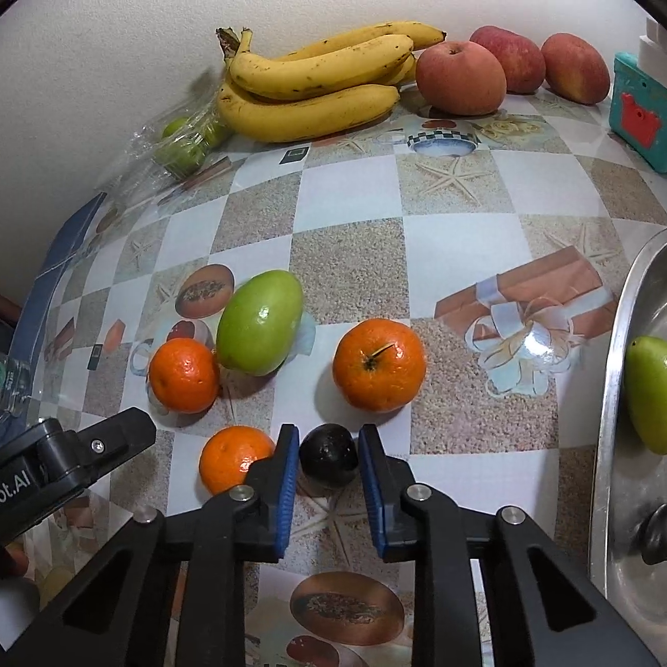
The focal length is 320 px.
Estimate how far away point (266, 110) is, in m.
0.207
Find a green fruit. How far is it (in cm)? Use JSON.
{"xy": [262, 316], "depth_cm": 13.5}
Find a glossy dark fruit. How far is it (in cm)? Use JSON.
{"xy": [327, 452], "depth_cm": 11.4}
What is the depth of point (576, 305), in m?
0.114
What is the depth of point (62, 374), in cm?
24.9
